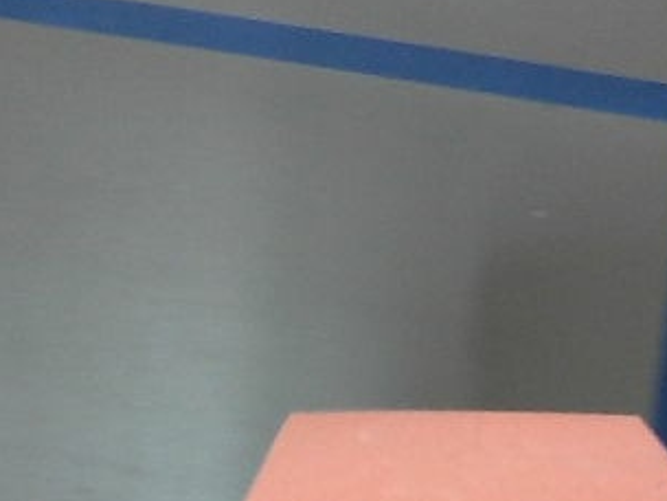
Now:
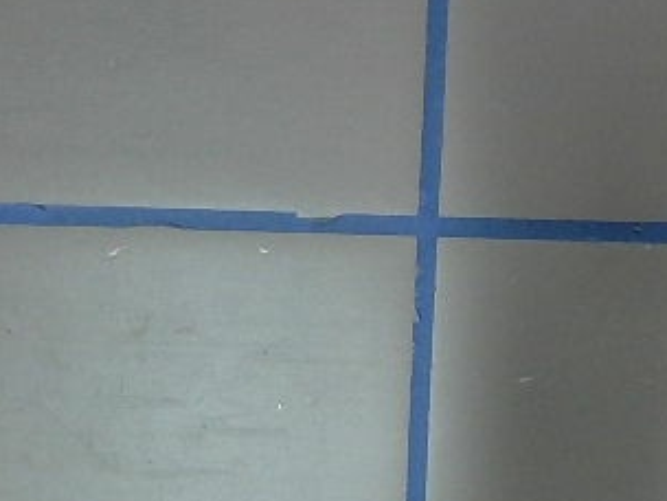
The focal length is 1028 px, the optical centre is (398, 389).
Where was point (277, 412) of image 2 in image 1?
out of view
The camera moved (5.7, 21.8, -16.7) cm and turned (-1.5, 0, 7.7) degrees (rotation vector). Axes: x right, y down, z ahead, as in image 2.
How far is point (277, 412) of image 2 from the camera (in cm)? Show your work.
In image 1: out of view, so can't triangulate
Depth ≈ 51.8 cm
